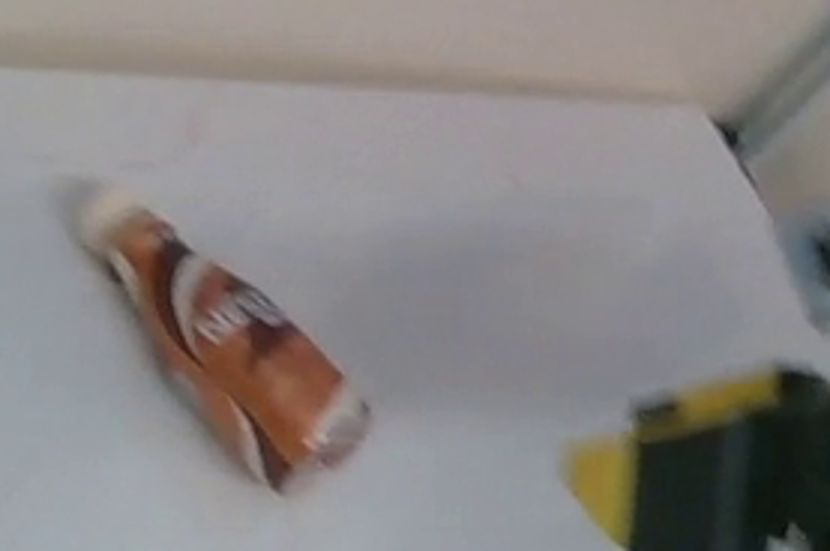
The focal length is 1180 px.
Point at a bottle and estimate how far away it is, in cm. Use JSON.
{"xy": [268, 390], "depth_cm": 48.8}
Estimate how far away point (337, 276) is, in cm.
63.0
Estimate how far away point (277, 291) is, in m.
0.603
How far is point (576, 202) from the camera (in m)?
0.781
